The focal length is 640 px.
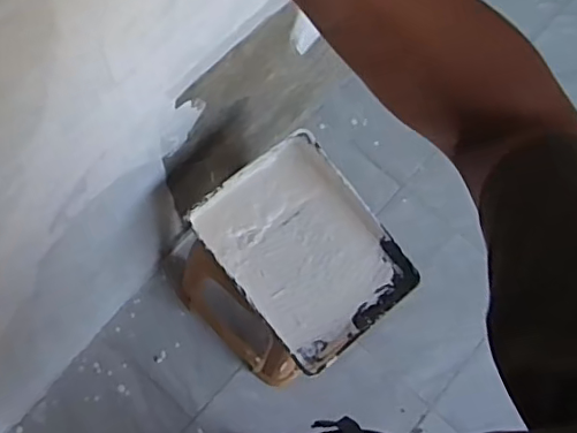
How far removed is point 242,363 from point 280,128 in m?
0.553

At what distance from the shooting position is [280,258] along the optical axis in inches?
44.78

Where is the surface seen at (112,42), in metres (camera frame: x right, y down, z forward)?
(-0.190, -0.188, 0.683)

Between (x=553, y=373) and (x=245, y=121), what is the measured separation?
39.95 inches

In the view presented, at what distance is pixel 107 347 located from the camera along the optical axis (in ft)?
4.867

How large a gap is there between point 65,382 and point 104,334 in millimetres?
137

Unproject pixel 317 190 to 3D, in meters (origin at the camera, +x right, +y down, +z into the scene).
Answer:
(0.052, -0.047, 1.160)

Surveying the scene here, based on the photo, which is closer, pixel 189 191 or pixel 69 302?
pixel 69 302

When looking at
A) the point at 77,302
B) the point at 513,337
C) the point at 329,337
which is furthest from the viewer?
the point at 77,302

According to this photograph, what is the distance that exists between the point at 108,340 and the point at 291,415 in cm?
46.1

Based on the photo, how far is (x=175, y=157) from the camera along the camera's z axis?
1.098 m

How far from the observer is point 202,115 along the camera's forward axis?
105.3 cm

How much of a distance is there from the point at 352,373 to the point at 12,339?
779 mm

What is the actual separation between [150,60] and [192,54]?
0.321ft

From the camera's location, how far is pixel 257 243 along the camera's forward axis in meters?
1.148

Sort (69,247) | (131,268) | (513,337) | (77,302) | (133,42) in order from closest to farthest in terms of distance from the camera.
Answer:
(513,337)
(133,42)
(69,247)
(77,302)
(131,268)

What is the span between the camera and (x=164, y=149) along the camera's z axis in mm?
1029

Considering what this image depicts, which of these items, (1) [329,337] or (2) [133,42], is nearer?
(2) [133,42]

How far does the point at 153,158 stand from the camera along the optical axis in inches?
40.35

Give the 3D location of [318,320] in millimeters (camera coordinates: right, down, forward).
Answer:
(51, 179, 1104)

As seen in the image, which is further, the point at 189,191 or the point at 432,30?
the point at 189,191

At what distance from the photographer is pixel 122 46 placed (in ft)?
2.317

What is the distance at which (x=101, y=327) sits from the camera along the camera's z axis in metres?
1.505
